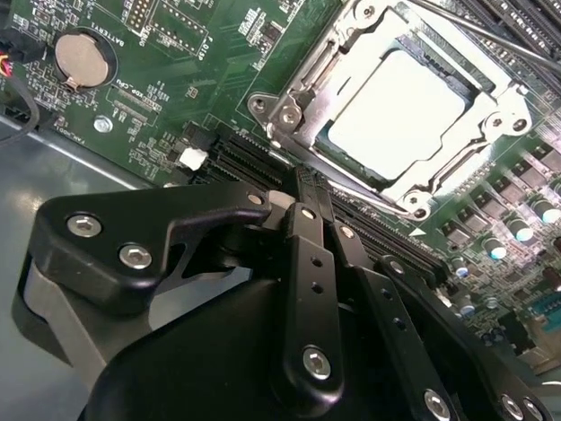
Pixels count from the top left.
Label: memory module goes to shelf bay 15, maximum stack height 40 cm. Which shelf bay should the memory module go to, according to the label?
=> The memory module should go to shelf bay 15.
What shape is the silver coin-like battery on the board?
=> Round, like a disc
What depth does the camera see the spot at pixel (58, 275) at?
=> Roughly 6.7 cm.
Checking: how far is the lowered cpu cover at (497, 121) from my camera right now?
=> Roughly 14.2 cm.
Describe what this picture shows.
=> A black robotic gripper with several screwed-together links reaches over a computer circuit board with a metal-framed processor socket.
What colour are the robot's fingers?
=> Black
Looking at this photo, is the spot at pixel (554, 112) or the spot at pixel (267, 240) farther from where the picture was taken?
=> The spot at pixel (554, 112).
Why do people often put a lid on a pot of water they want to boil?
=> A lid traps heat, so the water boils faster.
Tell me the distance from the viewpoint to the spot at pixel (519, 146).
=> Roughly 15.3 cm.
